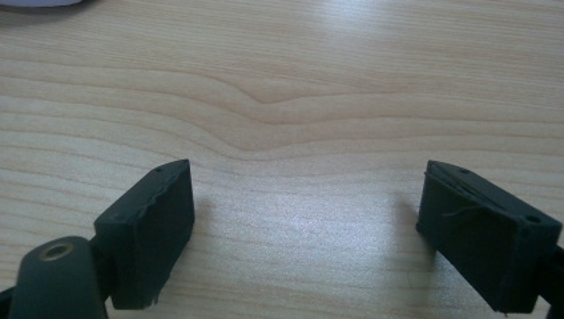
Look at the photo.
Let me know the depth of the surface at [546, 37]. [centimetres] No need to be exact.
15 cm
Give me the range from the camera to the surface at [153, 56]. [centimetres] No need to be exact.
14 cm
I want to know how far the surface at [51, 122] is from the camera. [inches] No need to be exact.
5 in
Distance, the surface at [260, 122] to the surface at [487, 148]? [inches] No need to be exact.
4 in
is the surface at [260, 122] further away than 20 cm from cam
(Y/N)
N
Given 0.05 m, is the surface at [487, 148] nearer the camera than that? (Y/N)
N
